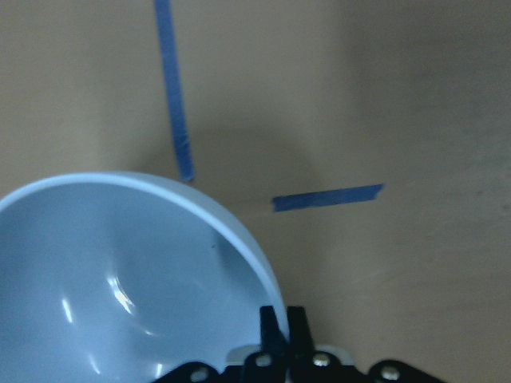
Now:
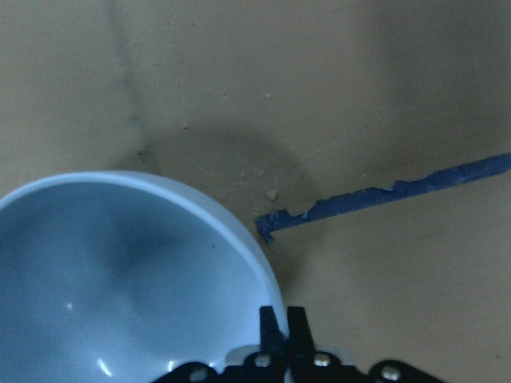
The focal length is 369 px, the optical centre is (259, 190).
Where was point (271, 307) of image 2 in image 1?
on the gripper
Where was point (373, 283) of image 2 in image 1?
out of view
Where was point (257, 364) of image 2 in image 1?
on the gripper
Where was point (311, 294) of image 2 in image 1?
out of view
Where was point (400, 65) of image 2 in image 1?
out of view
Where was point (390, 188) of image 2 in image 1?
out of view
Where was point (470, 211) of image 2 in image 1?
out of view
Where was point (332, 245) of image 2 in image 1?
out of view
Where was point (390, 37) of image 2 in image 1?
out of view
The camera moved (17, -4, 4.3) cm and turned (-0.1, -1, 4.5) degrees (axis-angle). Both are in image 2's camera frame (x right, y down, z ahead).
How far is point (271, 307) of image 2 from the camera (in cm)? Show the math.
In image 1: it moves with the camera, so can't triangulate
Estimated depth ≈ 15.8 cm
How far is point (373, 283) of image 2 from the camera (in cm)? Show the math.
In image 1: out of view, so can't triangulate
Estimated depth ≈ 20.4 cm
